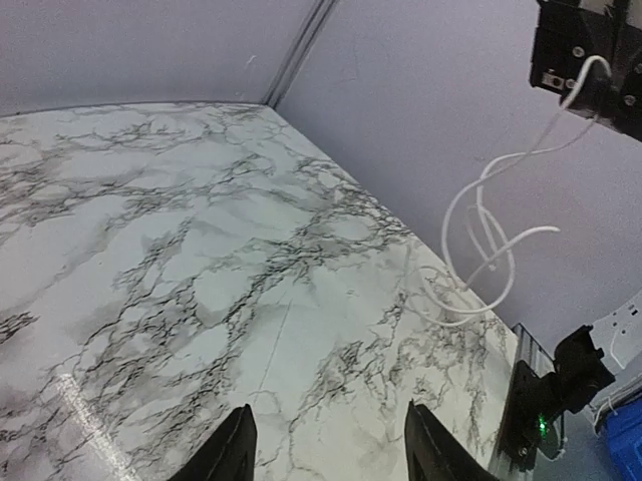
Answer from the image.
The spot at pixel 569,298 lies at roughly 20.4 in from the camera.
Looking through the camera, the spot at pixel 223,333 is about 10.8 in away.
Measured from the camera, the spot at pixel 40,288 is 8.0 in away.
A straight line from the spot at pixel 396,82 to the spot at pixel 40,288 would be 25.2 in long.
